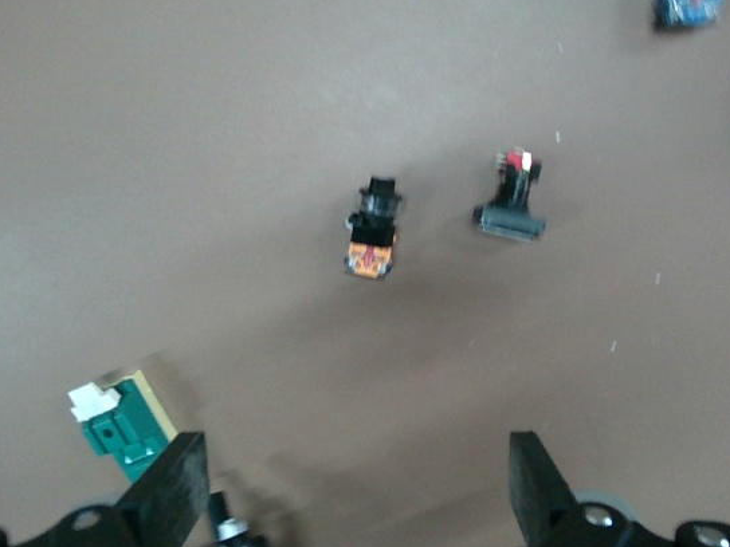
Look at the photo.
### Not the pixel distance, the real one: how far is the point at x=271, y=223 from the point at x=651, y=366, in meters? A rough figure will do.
Approximately 0.35 meters

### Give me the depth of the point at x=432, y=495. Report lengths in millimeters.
Approximately 483 millimeters

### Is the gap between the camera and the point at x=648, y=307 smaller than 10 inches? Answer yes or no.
No

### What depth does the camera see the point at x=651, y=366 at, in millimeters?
Approximately 437 millimeters

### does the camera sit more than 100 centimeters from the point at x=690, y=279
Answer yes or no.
No

